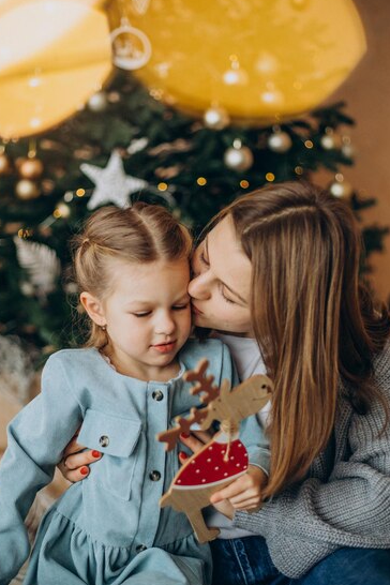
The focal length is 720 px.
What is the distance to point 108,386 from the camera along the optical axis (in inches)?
50.4

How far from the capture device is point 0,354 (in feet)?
9.28

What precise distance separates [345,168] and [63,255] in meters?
2.06

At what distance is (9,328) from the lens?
260cm

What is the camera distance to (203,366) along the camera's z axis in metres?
1.07

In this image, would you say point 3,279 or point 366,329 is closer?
point 366,329

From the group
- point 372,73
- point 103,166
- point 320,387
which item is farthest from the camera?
point 372,73

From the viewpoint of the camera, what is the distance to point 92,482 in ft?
4.23

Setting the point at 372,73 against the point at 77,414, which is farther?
the point at 372,73

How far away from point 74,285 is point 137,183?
406 millimetres

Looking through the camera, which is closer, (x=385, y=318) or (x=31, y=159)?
(x=385, y=318)

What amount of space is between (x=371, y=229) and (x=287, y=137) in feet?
2.41

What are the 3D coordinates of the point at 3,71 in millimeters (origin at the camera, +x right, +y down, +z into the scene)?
(-739, -855, 2796)

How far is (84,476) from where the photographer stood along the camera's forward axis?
129 cm

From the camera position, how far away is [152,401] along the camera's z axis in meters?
1.27

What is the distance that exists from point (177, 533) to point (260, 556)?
0.20 m

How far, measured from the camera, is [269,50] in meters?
2.90

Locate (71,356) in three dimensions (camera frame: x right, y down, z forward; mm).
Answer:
(-222, 114, 1290)

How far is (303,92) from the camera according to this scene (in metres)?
3.27

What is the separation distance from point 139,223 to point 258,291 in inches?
10.1

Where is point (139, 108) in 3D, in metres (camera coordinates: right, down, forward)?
(-0.19, -0.64, 2.51)

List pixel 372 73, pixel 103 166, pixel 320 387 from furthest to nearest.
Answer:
pixel 372 73
pixel 103 166
pixel 320 387

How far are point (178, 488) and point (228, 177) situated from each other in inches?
56.0
